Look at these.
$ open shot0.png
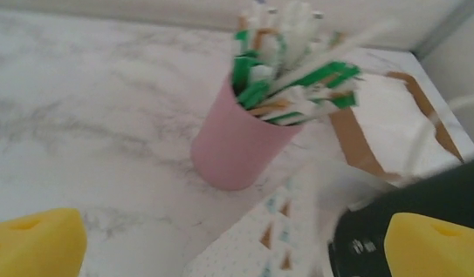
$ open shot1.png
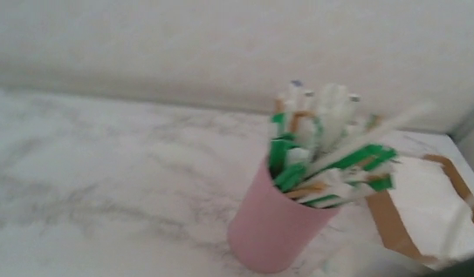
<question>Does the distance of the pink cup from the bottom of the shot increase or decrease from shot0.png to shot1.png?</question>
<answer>decrease</answer>
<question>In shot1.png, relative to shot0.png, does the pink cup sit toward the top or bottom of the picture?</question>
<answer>bottom</answer>
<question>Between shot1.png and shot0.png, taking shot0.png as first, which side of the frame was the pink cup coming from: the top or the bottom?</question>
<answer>the top</answer>
